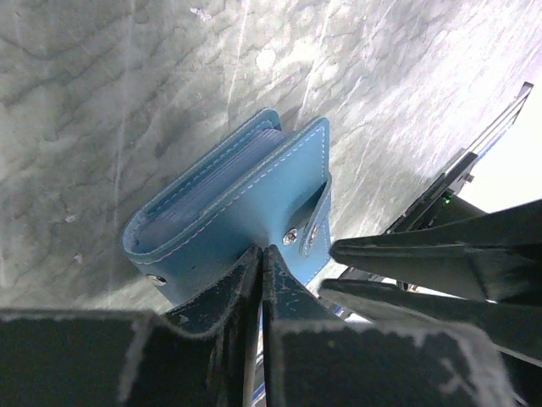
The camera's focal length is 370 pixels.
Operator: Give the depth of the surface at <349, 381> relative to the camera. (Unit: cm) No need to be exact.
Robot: 3 cm
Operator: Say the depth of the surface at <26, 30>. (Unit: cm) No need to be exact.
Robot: 7 cm
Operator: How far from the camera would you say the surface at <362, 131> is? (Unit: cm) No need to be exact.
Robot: 20 cm
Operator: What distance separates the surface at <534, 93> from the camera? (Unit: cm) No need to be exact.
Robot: 55 cm
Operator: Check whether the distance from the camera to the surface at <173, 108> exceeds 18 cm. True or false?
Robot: false
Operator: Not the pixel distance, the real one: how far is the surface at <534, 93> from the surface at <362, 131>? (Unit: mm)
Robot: 514 mm
